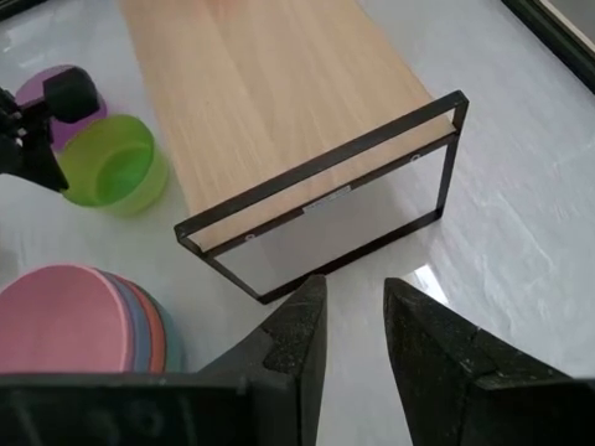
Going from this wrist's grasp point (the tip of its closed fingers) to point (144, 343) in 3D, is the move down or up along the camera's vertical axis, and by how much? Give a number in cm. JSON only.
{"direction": "down", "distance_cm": 7.8}

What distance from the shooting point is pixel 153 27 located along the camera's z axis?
0.38m

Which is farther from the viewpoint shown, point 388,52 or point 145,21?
point 145,21

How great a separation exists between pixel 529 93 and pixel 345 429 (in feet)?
1.35

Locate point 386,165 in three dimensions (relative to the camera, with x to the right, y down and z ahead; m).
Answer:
(0.061, -0.039, 0.271)

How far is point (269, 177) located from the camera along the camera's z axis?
0.927ft

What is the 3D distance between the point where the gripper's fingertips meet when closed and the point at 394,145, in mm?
182

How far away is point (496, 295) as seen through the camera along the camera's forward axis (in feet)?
1.19

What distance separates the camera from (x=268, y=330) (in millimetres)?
74

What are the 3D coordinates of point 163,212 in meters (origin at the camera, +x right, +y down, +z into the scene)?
(-0.161, -0.013, 0.491)

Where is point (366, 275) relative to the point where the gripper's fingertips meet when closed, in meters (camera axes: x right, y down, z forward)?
(0.053, 0.035, 0.293)

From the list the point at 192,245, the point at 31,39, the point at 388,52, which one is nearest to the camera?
the point at 192,245

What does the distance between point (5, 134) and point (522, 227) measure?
48.3 cm

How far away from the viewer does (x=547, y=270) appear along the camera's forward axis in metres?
0.36

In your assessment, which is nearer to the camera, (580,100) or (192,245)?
(192,245)

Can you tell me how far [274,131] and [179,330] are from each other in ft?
0.80

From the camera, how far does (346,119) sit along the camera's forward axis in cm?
29.2

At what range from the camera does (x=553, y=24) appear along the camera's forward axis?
1.510 feet

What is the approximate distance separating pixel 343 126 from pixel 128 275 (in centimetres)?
31.5

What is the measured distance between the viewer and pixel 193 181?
0.962 feet

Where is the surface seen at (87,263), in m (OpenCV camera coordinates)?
(-0.248, 0.048, 0.486)

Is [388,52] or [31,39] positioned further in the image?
[31,39]

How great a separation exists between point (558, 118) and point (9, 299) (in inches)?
22.10

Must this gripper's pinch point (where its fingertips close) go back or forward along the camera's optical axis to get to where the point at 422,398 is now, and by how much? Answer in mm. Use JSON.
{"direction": "back", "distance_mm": 32}

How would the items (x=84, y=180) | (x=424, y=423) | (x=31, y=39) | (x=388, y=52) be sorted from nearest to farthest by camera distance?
(x=424, y=423) → (x=388, y=52) → (x=84, y=180) → (x=31, y=39)

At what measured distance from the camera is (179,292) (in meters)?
0.44

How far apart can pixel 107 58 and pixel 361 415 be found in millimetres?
617
